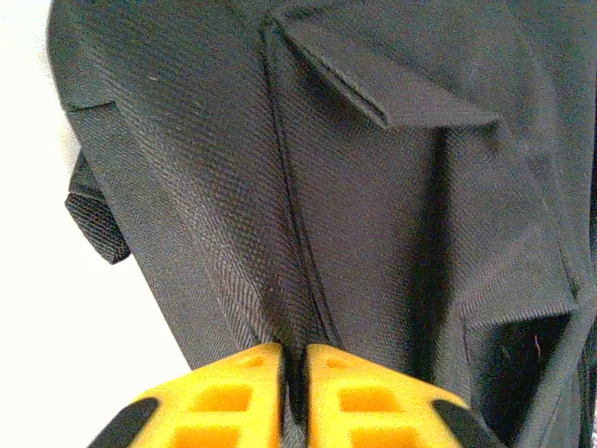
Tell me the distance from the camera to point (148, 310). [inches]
about 7.5 in

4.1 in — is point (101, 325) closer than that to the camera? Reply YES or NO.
NO

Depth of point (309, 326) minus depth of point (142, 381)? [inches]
about -4.0 in

